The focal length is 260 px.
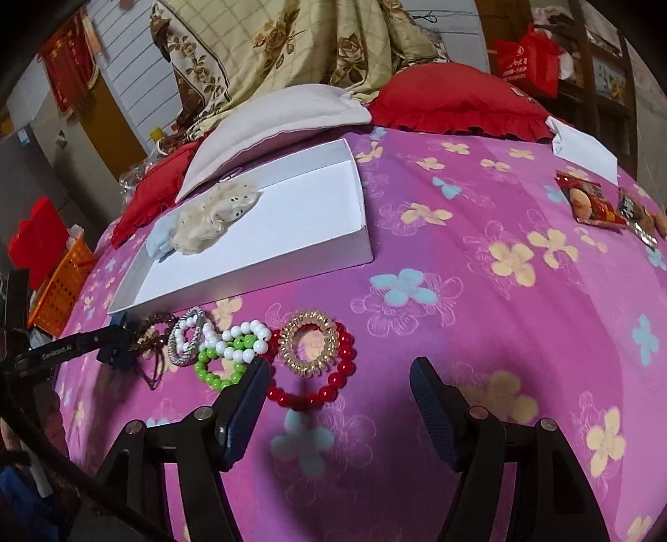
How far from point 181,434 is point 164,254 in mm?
344

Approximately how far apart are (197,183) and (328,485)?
21.30 inches

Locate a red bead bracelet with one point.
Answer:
[346, 367]

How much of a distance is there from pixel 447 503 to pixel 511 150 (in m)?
0.377

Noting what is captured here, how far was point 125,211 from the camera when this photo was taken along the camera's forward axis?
527mm

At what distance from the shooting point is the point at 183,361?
0.184 meters

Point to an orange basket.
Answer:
(58, 284)

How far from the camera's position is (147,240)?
302 millimetres

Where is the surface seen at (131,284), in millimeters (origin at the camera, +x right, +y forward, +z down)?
(-297, 287, -18)

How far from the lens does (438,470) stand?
3.84 inches

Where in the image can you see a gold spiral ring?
[309,342]

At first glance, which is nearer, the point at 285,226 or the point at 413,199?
the point at 413,199

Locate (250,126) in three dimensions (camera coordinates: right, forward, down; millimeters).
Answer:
(-160, 385, -318)

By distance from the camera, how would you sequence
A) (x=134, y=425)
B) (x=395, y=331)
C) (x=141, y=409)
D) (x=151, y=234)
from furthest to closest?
(x=151, y=234), (x=141, y=409), (x=395, y=331), (x=134, y=425)

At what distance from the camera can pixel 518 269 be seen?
147mm

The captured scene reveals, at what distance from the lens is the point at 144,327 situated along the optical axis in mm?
236

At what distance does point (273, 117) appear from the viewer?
37.3cm

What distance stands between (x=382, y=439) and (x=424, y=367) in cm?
4.7

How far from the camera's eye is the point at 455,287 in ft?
0.513
